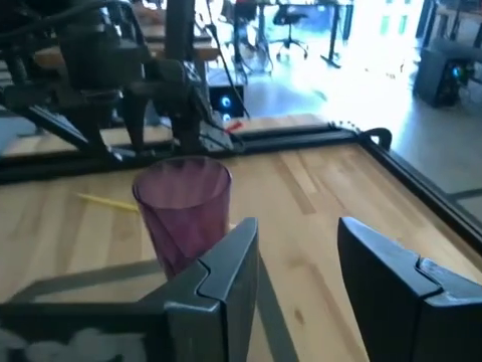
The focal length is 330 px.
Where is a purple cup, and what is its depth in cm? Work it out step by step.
Position in the image: (184, 209)
Edge pixels: (146, 227), (229, 195)
Size in the image = √((229 − 146)² + (227 − 195)²) = 89 px
Physical size ≈ 7.9 cm
Depth = focal length × physical size / size in the image = 330 × 7.9 / 89 = 29.3 cm
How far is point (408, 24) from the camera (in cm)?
456.9
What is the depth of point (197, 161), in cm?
34.0
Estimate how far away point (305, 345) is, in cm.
33.7
